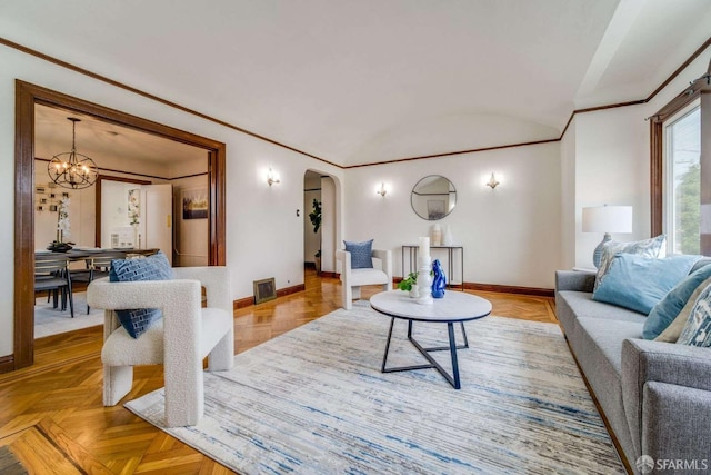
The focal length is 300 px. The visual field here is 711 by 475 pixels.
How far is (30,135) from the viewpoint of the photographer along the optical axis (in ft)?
7.41

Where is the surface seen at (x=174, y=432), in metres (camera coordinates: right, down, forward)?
(-0.90, 0.97, 1.48)

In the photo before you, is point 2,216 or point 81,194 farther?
point 81,194

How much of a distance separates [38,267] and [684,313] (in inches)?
201

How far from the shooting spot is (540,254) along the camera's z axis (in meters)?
4.54

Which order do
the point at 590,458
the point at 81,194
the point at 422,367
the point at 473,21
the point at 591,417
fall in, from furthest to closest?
the point at 81,194, the point at 473,21, the point at 422,367, the point at 591,417, the point at 590,458

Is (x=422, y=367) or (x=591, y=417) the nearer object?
(x=591, y=417)

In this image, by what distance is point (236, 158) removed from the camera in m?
3.92

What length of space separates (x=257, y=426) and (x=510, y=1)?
11.0ft

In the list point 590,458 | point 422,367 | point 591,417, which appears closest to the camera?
point 590,458

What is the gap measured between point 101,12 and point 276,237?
118 inches

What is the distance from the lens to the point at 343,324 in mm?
3141

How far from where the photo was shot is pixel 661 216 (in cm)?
306

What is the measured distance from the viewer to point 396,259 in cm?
564

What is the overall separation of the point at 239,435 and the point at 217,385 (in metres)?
0.57

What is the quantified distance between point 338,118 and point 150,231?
14.5 feet

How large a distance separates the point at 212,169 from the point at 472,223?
3.98m

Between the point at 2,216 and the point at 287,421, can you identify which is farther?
the point at 2,216

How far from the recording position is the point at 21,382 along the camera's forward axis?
1.99 metres

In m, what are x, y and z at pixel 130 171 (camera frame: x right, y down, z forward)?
(-4.54, -1.32, 6.00)

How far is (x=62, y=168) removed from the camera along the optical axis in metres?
4.36

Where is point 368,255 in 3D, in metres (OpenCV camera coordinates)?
(0.18, 0.26, 4.28)

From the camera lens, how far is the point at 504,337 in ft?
8.89
